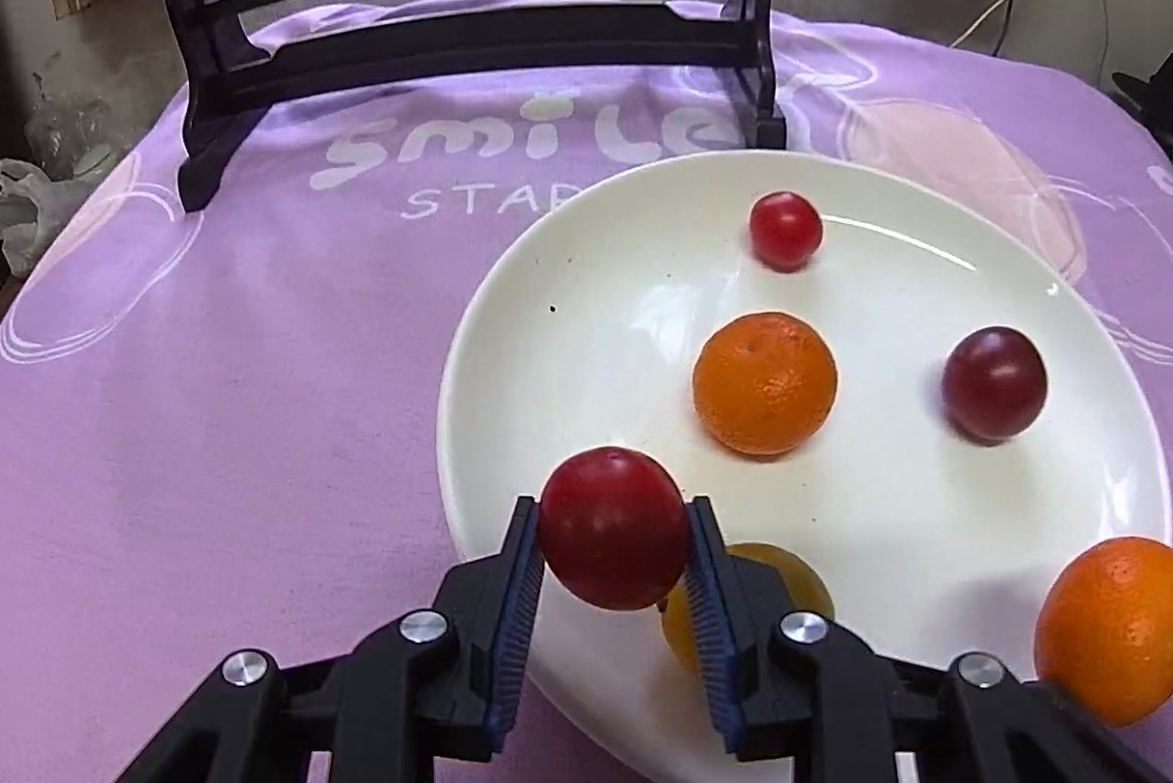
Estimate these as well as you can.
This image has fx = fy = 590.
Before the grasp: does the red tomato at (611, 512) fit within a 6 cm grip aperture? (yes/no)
Yes
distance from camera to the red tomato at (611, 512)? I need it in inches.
Around 4.1 in.
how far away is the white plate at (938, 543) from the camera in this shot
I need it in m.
The white plate at (938, 543) sits about 0.164 m away.
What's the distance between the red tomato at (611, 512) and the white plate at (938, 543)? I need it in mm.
Close to 124 mm.
